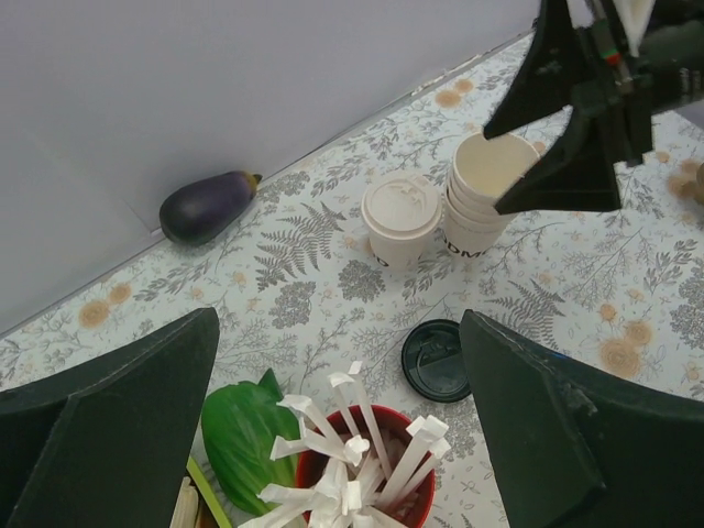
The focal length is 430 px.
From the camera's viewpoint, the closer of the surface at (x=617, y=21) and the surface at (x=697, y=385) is the surface at (x=617, y=21).
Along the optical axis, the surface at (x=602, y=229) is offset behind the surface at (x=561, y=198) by 278 millimetres.
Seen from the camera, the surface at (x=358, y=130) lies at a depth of 677 millimetres.
